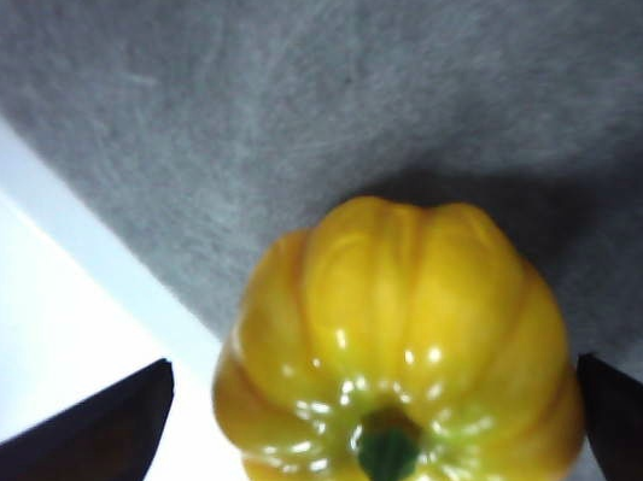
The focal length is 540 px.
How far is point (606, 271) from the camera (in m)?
0.141
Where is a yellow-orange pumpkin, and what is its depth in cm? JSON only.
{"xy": [401, 353], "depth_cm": 9.8}
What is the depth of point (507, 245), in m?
0.112
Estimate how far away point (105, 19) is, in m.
0.143
